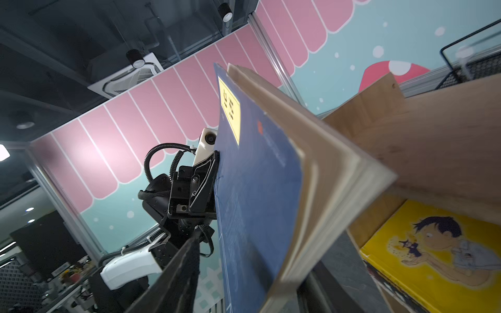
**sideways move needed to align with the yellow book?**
For the yellow book: 25.1 centimeters right.

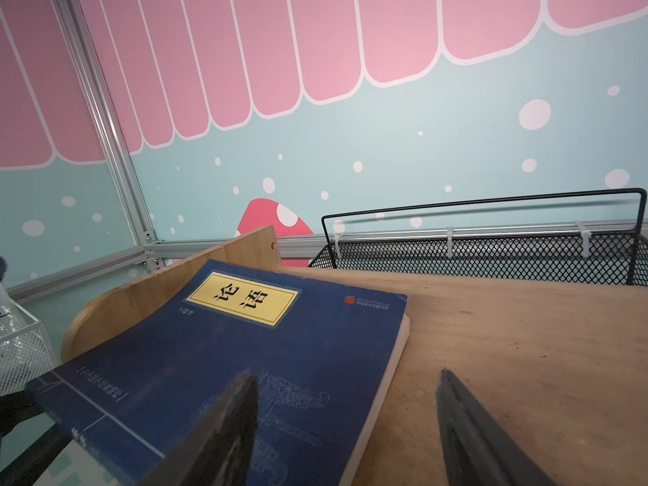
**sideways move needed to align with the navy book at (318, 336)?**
For the navy book: 1.4 centimeters left.

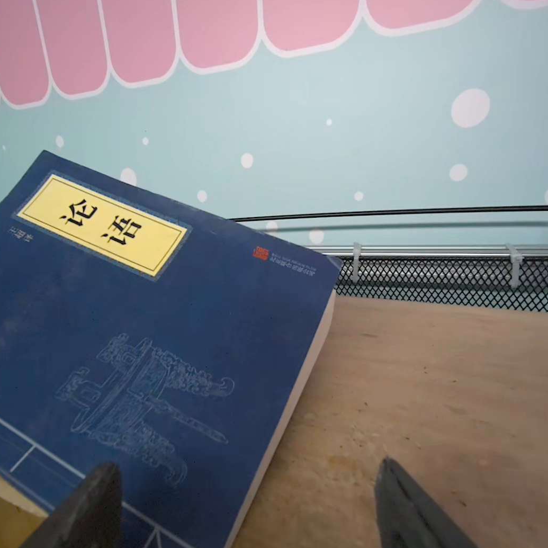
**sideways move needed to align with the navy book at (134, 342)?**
For the navy book: 4.4 centimeters left.

